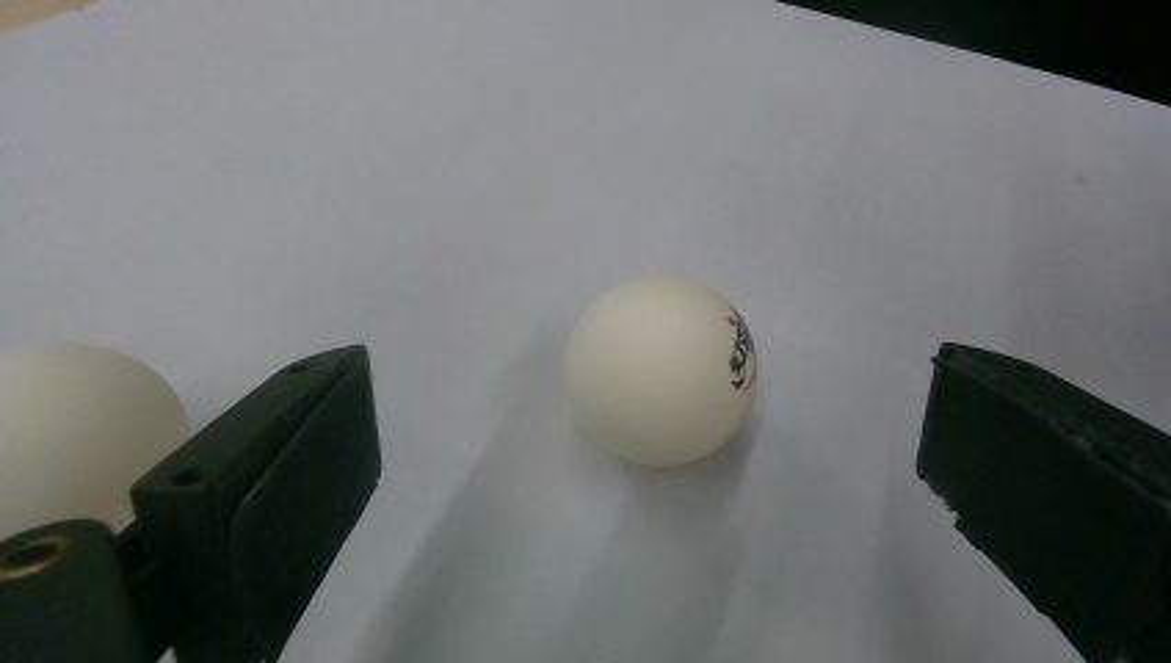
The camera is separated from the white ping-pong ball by 4.3 inches.
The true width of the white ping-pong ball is 1.4 inches.
